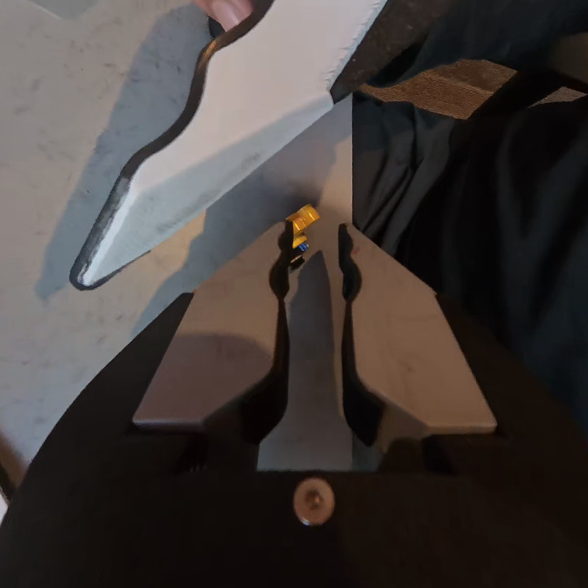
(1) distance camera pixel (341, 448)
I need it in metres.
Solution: It's 0.185 m away.
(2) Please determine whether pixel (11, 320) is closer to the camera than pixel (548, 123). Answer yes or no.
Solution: yes
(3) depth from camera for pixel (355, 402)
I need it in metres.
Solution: Close to 0.074 m.
